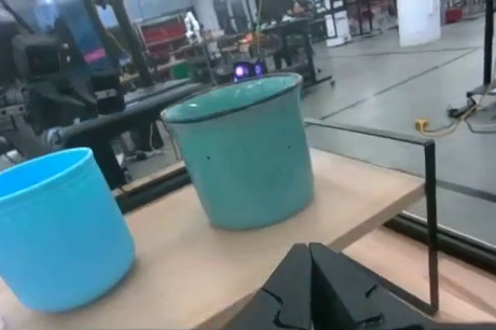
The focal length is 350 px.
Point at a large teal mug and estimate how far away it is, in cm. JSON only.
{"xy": [234, 124], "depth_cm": 22.9}
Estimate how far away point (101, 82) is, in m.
0.530
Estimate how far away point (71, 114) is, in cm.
46.8
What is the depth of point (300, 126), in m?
0.259
